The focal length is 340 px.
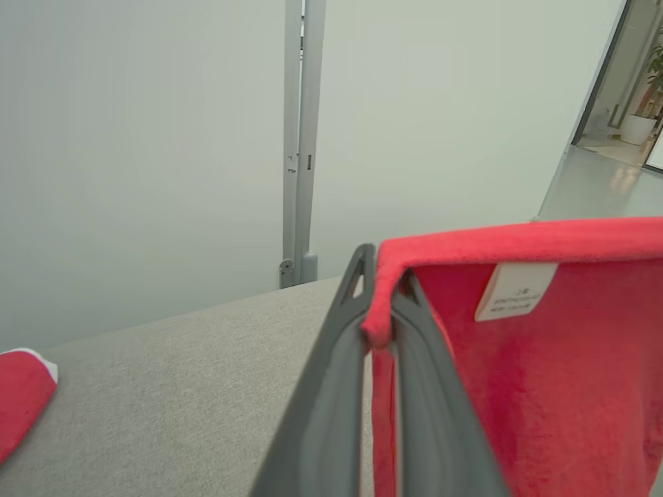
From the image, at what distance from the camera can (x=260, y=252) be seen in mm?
822

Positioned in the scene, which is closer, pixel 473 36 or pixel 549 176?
pixel 473 36

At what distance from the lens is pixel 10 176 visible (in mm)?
551

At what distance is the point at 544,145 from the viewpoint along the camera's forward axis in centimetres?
106.8

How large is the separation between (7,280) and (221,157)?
0.432 m

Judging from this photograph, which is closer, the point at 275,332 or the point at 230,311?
the point at 275,332

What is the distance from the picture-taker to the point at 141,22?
51.6cm

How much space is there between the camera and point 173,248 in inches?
28.50

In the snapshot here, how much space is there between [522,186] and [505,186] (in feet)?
0.308

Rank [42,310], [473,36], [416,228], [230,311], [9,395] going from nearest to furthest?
[9,395], [230,311], [42,310], [473,36], [416,228]

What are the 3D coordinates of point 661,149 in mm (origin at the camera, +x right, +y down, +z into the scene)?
(3692, -1107, 3269)

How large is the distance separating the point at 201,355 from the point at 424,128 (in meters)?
0.732

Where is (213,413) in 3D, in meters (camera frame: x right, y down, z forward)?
(-0.122, 0.174, 0.366)

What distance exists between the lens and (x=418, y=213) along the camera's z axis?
3.264 feet

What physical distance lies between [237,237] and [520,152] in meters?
0.918

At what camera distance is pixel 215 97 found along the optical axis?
61.5 cm

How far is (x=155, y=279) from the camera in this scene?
0.741m
